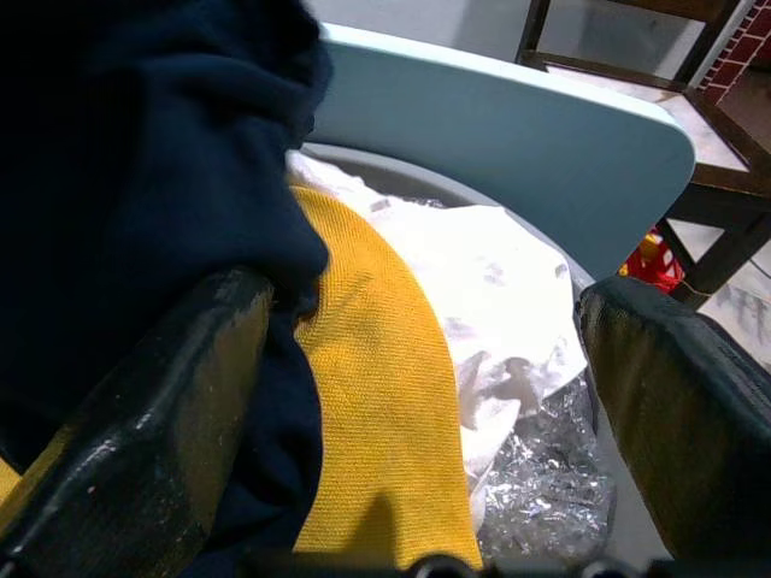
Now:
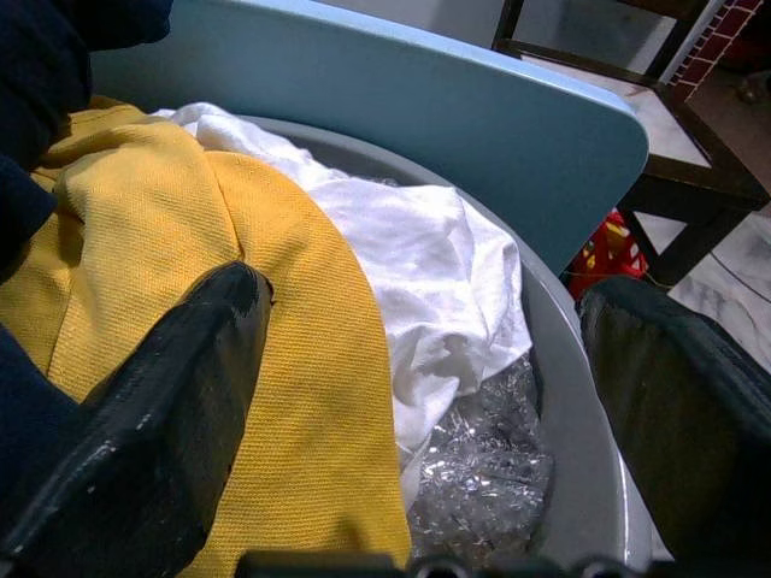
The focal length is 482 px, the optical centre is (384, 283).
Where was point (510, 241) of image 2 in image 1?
[560, 260]
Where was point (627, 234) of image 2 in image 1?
[659, 241]
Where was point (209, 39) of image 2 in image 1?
hidden
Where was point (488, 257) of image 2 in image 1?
[540, 277]
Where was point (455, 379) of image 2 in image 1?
[517, 402]
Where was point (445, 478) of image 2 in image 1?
[506, 502]
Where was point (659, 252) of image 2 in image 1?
[696, 259]
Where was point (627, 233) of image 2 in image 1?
[659, 240]
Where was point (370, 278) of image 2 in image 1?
[434, 305]
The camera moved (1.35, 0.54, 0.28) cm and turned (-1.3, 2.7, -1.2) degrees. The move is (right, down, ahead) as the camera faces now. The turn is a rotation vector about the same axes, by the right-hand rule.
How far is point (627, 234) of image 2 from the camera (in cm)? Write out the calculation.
Match in image 1: (659, 241)
Lens distortion: small
Corrected for the turn = (659, 241) rotated by (1.3, -2.7, 1.2) degrees = (631, 237)
Parallax in x = 631 - 627 = 4 px, too small to triangulate
Estimated depth ≈ 91.0 cm
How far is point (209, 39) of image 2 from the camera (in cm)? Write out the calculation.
Match in image 1: hidden, so can't triangulate
Estimated depth ≈ 22.6 cm
